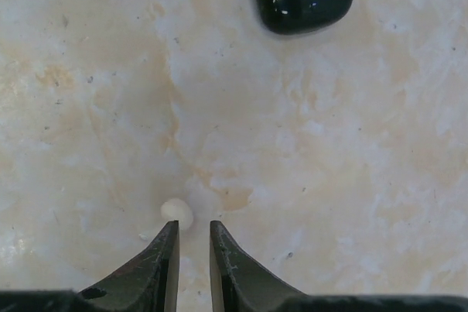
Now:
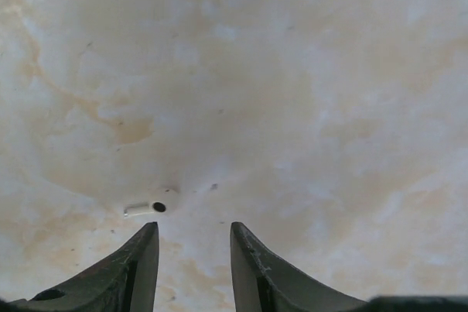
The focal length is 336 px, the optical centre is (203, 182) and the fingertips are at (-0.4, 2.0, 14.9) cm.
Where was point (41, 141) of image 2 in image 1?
[160, 202]
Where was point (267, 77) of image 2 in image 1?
[340, 165]
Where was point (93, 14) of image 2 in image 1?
[224, 104]
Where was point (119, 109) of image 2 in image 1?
[227, 180]
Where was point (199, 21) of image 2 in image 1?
[298, 117]
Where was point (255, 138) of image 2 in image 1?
[326, 214]
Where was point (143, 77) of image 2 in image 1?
[250, 155]
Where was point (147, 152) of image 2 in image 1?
[242, 219]
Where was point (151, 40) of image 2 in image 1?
[261, 128]
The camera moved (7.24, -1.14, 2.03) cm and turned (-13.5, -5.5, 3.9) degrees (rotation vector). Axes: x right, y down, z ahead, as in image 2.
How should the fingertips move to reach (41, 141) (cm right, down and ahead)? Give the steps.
Same point in image 1: (160, 202)
Lens distortion: small
Without the rotation = (160, 202) rotated by (13.5, 5.5, -3.9) degrees = (191, 124)
Disparity in x = 191 - 41 = 150 px
Pixels from centre = 191 - 203 = -12 px
Depth = (focal length * move right - pixels from centre * move ahead) / disparity = (336 * 7.24 - (-12) * 2.03) / 150 = (2432.64 - (-24.36)) / 150 = 2457 / 150 = 16.4 cm
Right of the camera = (x - centre x) * depth / focal length = (41 - 203) * 16.4 / 336 = -7.9 cm
Down from the camera = (y - centre y) * depth / focal length = (141 - 182) * 16.4 / 336 = -2.0 cm
Offset = (right, down, depth) - fingertips = (-7.9, -2.0, 16.4) - (-0.4, 2.0, 14.9) = (-7.5, -4.0, 1.5) cm
Between the fingers? no
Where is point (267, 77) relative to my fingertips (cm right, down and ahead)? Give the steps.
Same point in image 1: (340, 165)
Lens distortion: small
Without the rotation = (340, 165) rotated by (13.5, 5.5, -3.9) degrees = (382, 69)
Disparity in x = 382 - 267 = 115 px
Pixels from centre = 382 - 203 = 179 px
Depth = (focal length * move right - pixels from centre * move ahead) / disparity = (336 * 7.24 - 179 * 2.03) / 115 = (2432.64 - 363.37) / 115 = 2069.27 / 115 = 18.0 cm
Right of the camera = (x - centre x) * depth / focal length = (267 - 203) * 18.0 / 336 = 3.4 cm
Down from the camera = (y - centre y) * depth / focal length = (77 - 182) * 18.0 / 336 = -5.6 cm
Offset = (right, down, depth) - fingertips = (3.4, -5.6, 18.0) - (-0.4, 2.0, 14.9) = (3.8, -7.6, 3.1) cm
Between the fingers? no
